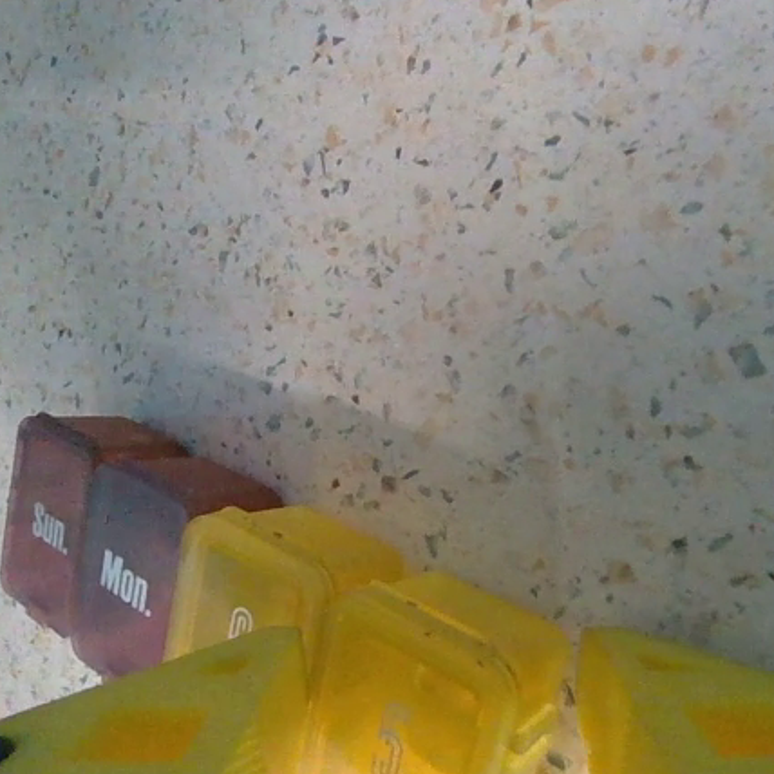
What's the camera's distance to the yellow container at (438, 673)? Spell it out.
nine centimetres
